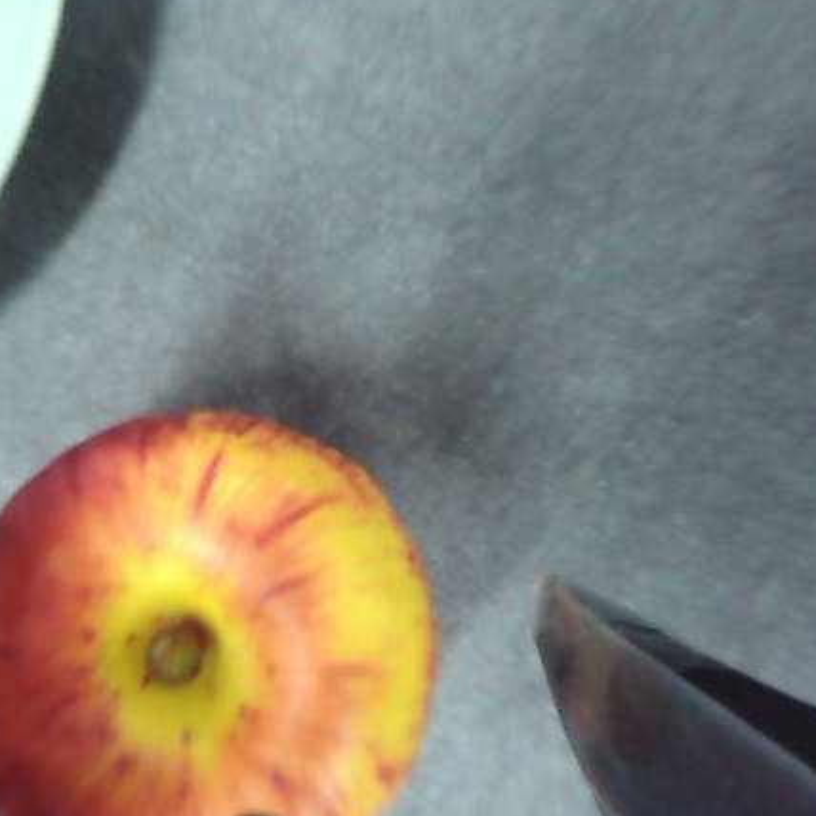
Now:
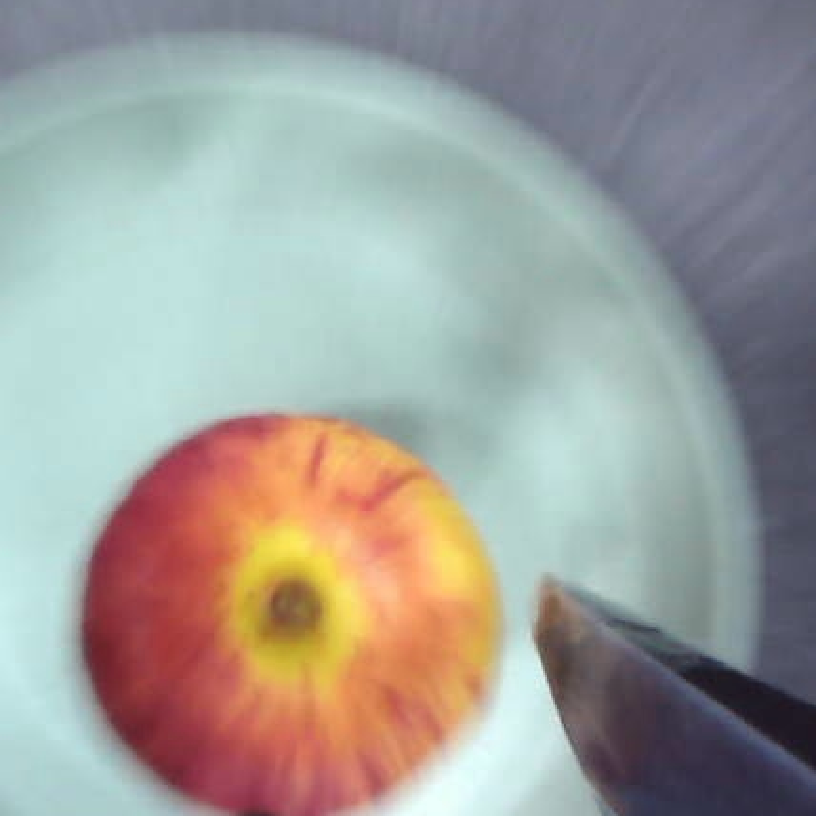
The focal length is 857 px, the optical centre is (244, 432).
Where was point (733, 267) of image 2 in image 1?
out of view
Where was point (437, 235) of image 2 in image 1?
out of view
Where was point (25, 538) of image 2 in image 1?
out of view
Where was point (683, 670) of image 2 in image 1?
on the gripper
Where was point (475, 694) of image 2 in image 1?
moved
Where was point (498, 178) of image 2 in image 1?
out of view
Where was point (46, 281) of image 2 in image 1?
out of view
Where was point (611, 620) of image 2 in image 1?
on the gripper
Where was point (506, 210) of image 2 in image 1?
out of view
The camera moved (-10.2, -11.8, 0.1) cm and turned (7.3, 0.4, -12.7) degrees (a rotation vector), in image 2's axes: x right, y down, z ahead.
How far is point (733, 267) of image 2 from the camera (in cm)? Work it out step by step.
Same point in image 1: out of view, so can't triangulate
Depth ≈ 18.2 cm
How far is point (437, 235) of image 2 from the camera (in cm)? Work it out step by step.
Same point in image 1: out of view, so can't triangulate
Depth ≈ 18.7 cm
